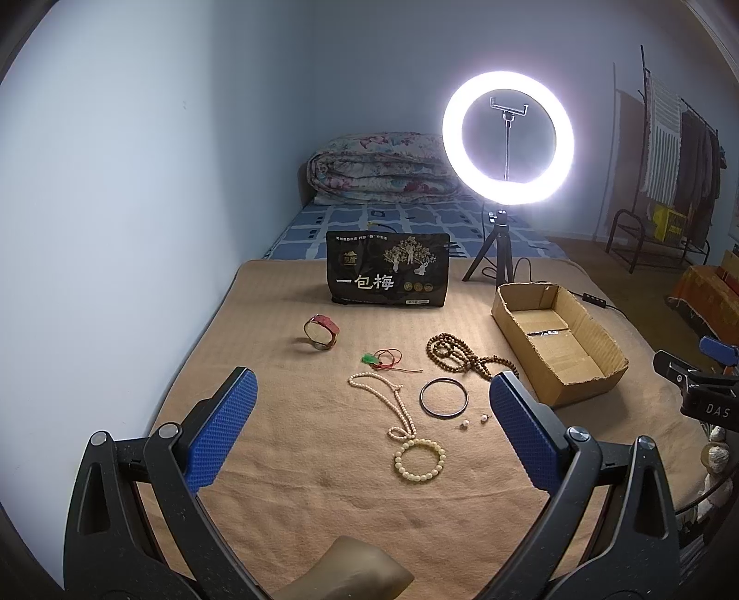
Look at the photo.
**Question:** What's the depth of the tan blanket @ (324, 462) in this frame?
**Answer:** 29.6 cm

**Question:** What's the depth of the spot at (467, 281) in this frame?
**Answer:** 64.7 cm

**Question:** What's the depth of the tripod @ (507, 139) in this frame?
**Answer:** 42.0 cm

**Question:** What's the depth of the folded quilt @ (384, 169) in this frame?
**Answer:** 117.5 cm

**Question:** What's the depth of the black snack bag @ (388, 269) in this frame?
**Answer:** 54.5 cm

**Question:** What's the depth of the spot at (381, 142) in this frame?
**Answer:** 111.3 cm

